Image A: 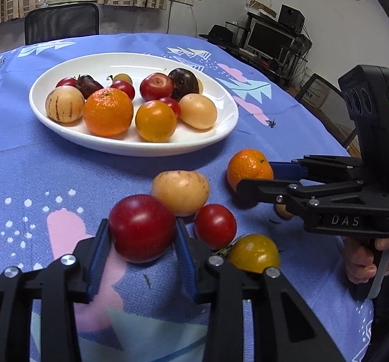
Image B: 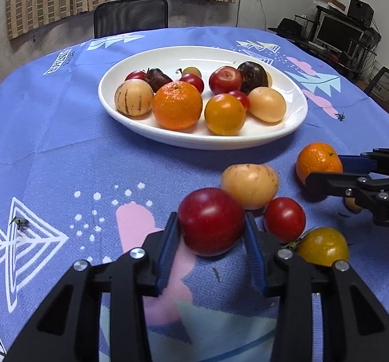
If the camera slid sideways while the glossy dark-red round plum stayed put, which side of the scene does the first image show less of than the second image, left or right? Left
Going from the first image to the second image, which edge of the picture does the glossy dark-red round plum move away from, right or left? Left
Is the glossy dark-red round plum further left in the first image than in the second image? Yes
